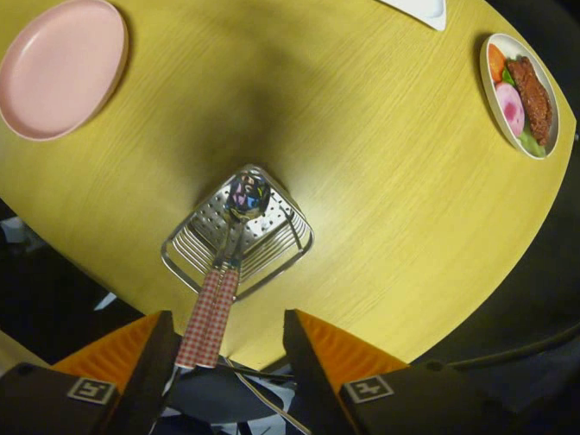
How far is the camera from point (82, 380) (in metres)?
0.055

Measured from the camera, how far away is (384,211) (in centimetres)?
29.9

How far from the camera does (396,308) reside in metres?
0.346

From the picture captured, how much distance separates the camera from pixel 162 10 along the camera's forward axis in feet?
0.667

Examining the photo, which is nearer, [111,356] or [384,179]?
[111,356]

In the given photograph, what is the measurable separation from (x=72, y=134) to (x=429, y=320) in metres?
0.547

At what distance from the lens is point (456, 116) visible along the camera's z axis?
0.886 ft

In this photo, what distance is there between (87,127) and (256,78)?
0.191 m

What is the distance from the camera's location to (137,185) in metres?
0.260

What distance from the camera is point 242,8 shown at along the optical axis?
21.5 cm

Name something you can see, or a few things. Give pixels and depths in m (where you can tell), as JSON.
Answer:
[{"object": "yellow table", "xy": [364, 145], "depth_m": 0.274}, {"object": "wire cutlery holder", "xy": [267, 227]}, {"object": "spoon", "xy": [245, 198]}, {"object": "pink plate", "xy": [62, 67], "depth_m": 0.198}]

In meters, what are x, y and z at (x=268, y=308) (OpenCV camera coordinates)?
(-0.021, 0.124, 0.320)

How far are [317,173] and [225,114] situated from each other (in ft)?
0.368

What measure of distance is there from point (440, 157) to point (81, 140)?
0.401 m

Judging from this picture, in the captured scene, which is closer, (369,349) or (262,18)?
(369,349)

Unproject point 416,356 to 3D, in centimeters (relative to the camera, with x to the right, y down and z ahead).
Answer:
(22.7, 26.3, 39.0)

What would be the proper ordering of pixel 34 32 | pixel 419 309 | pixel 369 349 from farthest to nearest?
1. pixel 419 309
2. pixel 34 32
3. pixel 369 349

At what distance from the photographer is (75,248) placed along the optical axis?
27.3 cm
